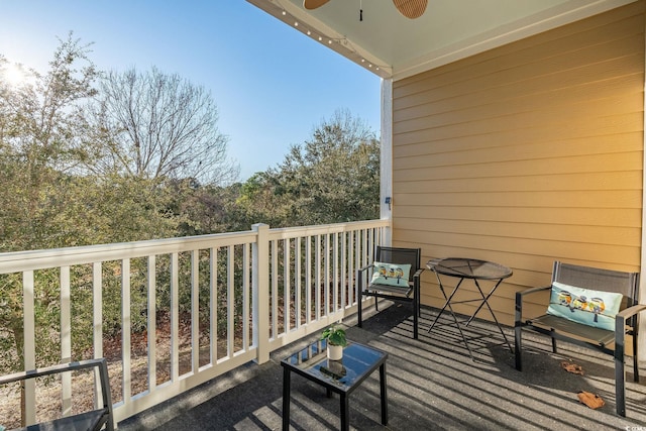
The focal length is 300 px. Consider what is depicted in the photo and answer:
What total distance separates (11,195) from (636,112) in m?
6.69

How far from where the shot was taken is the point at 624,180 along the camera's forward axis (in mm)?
2600

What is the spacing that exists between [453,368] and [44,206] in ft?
17.0

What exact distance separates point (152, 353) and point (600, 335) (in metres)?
3.04

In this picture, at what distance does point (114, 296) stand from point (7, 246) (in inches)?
51.2

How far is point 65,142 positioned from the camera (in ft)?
14.7

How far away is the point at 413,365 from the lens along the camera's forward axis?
8.05ft

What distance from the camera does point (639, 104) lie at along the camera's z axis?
254cm

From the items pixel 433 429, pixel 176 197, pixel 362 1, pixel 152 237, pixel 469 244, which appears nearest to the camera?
pixel 433 429

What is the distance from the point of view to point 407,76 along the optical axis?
3951 mm

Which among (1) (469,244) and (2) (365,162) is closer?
(1) (469,244)

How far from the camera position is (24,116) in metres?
4.12

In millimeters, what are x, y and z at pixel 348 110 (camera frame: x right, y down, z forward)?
(694, -2829, 8133)

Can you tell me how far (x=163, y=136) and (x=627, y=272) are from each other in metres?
7.68

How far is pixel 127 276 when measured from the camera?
5.94ft

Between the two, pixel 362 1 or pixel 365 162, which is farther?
pixel 365 162

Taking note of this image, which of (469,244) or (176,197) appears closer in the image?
(469,244)

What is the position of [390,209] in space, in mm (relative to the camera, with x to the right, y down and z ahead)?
(915, -83, 4113)

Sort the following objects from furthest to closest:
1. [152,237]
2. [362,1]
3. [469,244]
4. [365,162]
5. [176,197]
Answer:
1. [365,162]
2. [176,197]
3. [152,237]
4. [469,244]
5. [362,1]

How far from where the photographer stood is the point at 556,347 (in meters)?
2.76

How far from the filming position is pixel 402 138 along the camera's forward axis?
4012 millimetres

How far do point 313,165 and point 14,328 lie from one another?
6.11m

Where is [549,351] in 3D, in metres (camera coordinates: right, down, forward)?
(2.03, 1.22, 2.70)
